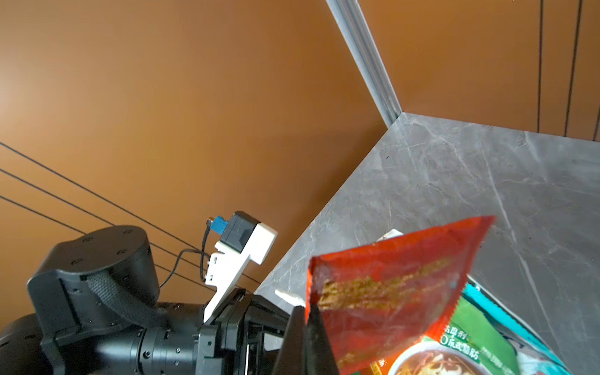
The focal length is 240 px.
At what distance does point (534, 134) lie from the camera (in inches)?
17.52

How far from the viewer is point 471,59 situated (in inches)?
16.99

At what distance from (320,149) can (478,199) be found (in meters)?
0.375

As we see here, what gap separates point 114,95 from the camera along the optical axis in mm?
423

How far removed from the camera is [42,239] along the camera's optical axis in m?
0.451

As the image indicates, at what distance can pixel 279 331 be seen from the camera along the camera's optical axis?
0.218 meters

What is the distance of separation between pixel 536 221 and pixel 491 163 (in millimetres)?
134

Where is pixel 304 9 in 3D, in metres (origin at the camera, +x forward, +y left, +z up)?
(0.509, -0.010, 0.366)

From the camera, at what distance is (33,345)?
17.5 cm

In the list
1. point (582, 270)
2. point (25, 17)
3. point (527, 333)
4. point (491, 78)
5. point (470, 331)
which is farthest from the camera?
point (491, 78)

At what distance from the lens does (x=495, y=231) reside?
0.399 m

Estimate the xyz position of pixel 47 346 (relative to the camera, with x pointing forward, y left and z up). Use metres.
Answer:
(0.175, 0.180, -0.106)

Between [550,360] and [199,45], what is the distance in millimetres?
593

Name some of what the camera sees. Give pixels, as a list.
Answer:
- red sachet [395, 288]

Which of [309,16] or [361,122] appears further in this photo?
[361,122]

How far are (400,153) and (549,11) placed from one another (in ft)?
1.148

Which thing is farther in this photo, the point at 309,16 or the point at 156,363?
the point at 309,16

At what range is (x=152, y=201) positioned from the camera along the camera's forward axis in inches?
20.20
